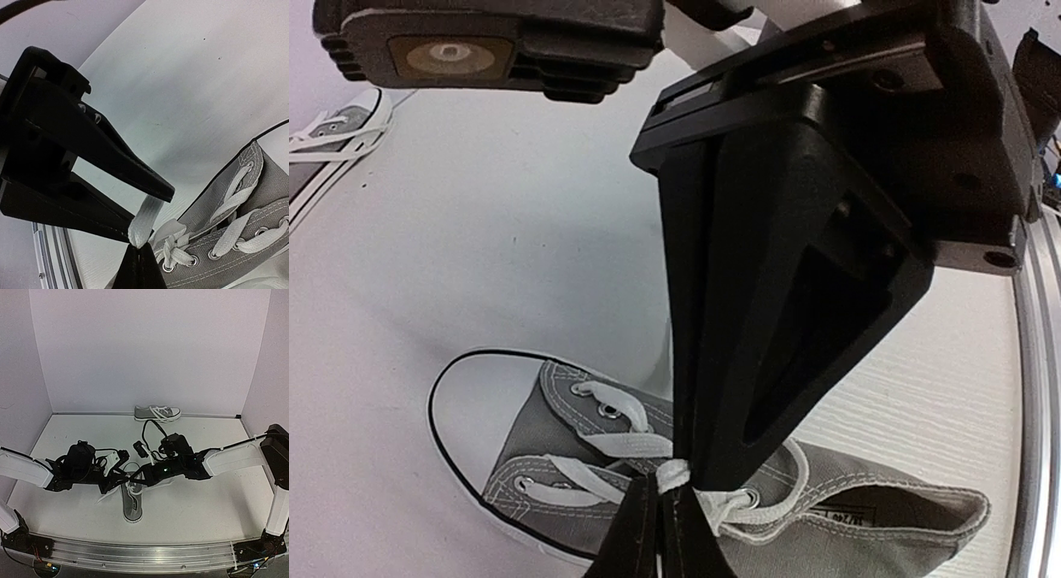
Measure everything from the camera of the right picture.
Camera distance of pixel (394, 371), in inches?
8.7
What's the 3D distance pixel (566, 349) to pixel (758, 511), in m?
0.146
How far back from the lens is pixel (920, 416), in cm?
19.8
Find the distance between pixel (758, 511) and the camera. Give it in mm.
118
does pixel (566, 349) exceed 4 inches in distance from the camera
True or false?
True.
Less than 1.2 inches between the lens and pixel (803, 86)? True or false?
False.
